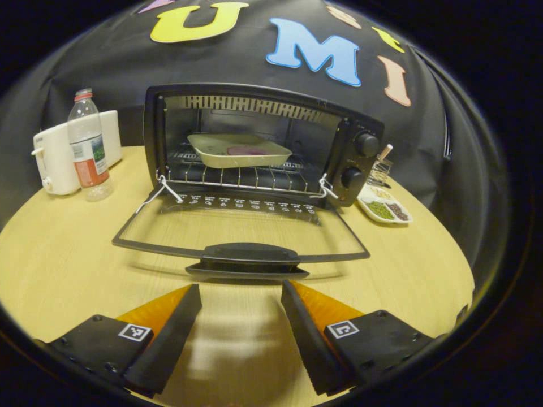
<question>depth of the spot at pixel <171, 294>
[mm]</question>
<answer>105</answer>
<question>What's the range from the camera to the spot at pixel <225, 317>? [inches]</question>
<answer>5.1</answer>
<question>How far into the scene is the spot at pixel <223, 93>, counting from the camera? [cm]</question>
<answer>17.5</answer>
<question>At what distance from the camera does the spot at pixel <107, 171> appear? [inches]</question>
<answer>8.4</answer>
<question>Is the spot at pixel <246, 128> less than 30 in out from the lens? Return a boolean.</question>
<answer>true</answer>
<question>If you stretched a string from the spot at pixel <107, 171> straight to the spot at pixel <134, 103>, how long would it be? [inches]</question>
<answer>14.6</answer>
